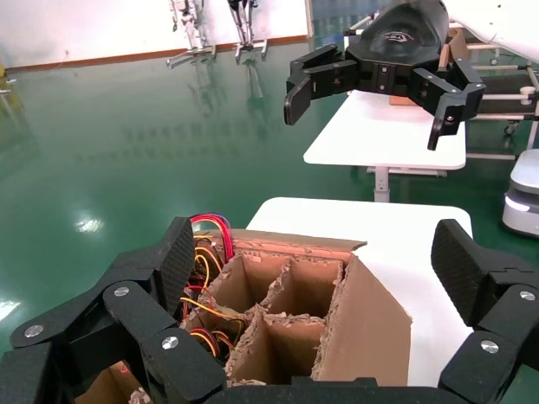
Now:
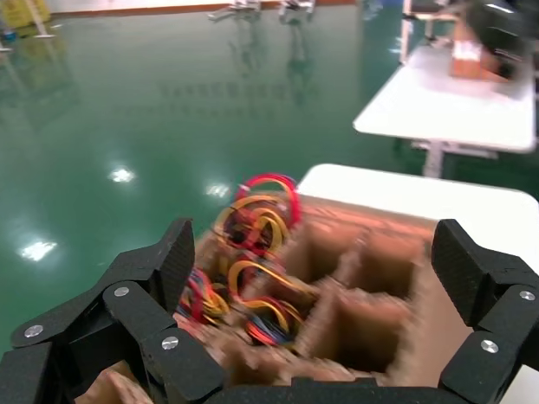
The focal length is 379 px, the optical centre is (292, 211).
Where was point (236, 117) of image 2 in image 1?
[197, 157]
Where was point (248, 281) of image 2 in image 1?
[184, 315]
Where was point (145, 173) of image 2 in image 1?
[111, 220]
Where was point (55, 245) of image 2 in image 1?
[15, 303]
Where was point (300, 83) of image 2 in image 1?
[258, 119]
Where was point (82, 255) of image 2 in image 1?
[45, 310]
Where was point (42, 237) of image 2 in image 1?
[1, 297]
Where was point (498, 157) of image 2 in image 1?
[447, 175]
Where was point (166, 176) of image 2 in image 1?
[130, 221]
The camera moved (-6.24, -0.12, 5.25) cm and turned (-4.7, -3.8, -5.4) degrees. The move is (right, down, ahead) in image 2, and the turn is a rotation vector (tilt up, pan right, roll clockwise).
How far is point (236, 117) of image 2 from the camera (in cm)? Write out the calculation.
In image 1: (197, 157)
Lens distortion: small
Without the rotation = (197, 157) rotated by (4.7, 3.8, 5.4) degrees = (229, 118)
Shift in x = 229 - 236 = -7 px, too small to triangulate
Depth by eye ~ 309.7 cm
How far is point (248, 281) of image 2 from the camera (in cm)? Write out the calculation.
In image 1: (184, 315)
Lens distortion: small
Without the rotation = (184, 315) rotated by (4.7, 3.8, 5.4) degrees = (205, 272)
Shift in x = 205 - 248 = -43 px
Pixels from centre = 205 - 292 = -87 px
Depth = (focal length * move right - pixels from centre * move ahead) / shift = (379 * (-6.24) - (-87) * 5.25) / (-43) = (-2364.96 - (-456.75)) / (-43) = -1908.21 / (-43) = 44.4 cm
